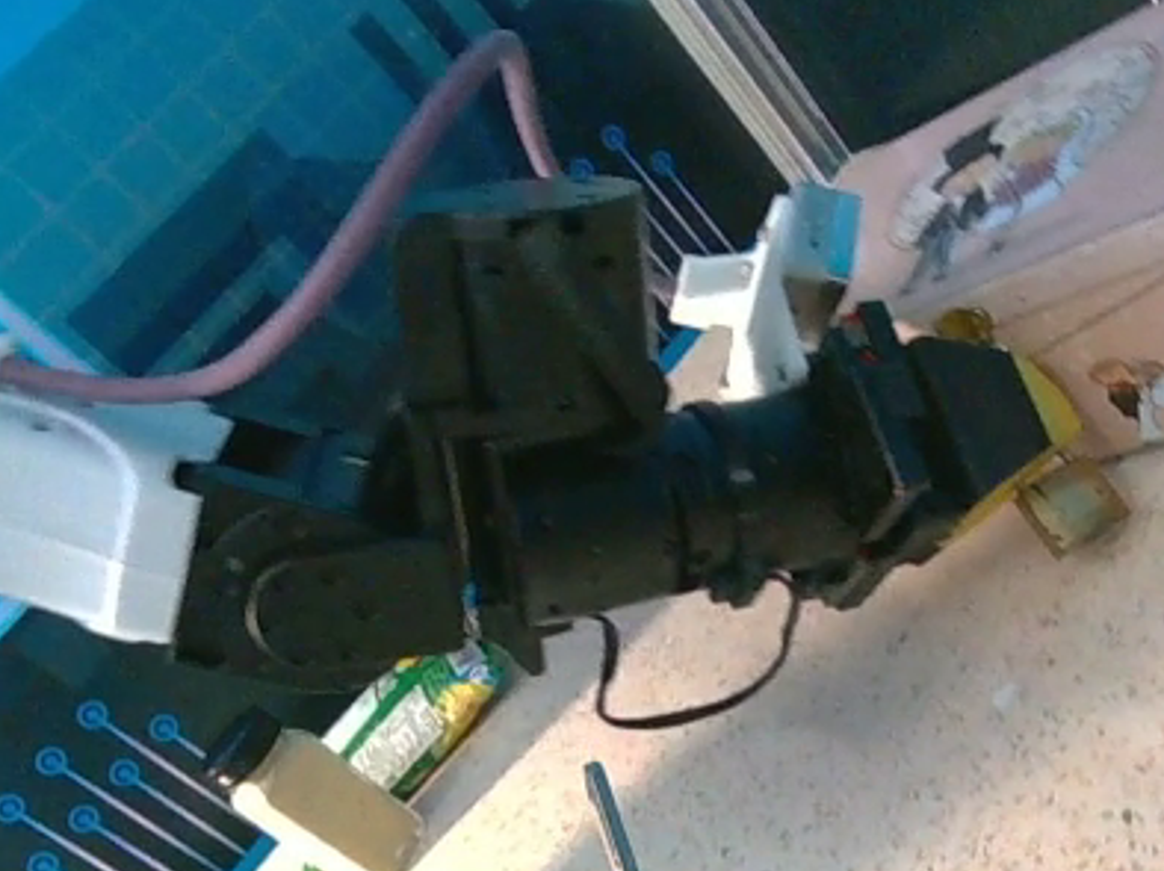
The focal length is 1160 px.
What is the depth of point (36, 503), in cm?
29.4
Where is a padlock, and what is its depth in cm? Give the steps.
Position in the image: (1073, 506)
Edges: (1036, 530), (1108, 480)
Span in pixels = √((1108 - 1036)² + (530 - 480)²) = 88 px
Physical span ≈ 3.0 cm
Distance from the camera = focal length · physical span / span in pixels = 1160 · 3.0 / 88 = 39.5 cm
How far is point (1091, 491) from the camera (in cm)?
39.7
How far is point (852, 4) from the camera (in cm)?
80.6
